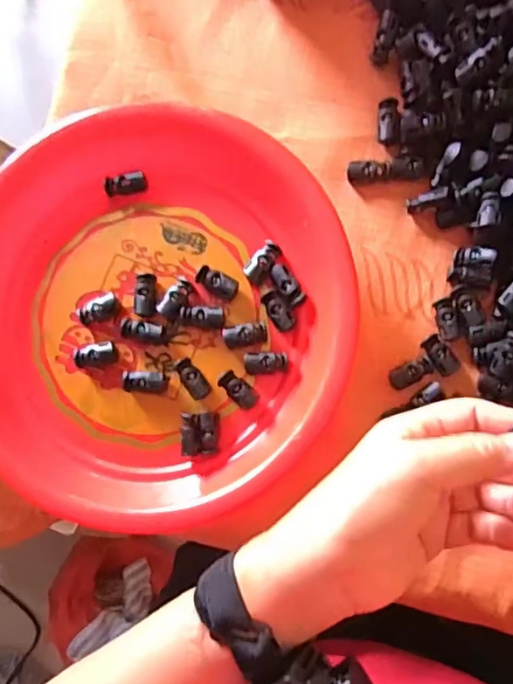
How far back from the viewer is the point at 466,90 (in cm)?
39.1

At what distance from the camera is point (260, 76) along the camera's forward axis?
44.8cm

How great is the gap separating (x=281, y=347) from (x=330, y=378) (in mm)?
45

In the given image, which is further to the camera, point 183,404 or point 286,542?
point 183,404

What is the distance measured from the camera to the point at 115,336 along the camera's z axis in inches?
15.75

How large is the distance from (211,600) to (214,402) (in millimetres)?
147

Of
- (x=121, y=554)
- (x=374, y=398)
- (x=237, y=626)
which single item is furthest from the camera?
(x=121, y=554)

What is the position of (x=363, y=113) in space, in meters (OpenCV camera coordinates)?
(0.070, -0.144, 0.426)

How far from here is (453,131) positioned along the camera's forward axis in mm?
397

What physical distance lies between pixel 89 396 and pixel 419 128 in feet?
0.878

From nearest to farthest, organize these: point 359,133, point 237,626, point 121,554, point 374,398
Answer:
1. point 237,626
2. point 374,398
3. point 359,133
4. point 121,554

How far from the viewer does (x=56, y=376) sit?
1.312 feet

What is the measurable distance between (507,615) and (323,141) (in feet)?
1.078

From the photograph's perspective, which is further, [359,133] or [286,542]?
[359,133]

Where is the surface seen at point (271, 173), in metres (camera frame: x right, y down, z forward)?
(0.009, -0.097, 0.387)

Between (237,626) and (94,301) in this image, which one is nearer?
(237,626)

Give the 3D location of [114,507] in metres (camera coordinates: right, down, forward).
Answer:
(-0.089, 0.104, 0.362)

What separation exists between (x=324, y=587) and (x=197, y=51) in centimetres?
37.0

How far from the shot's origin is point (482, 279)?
1.238 ft

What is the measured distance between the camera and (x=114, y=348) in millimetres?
395

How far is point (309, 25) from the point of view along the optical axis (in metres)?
0.449

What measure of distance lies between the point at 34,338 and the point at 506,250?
1.004 feet

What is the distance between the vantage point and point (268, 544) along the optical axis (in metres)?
0.266
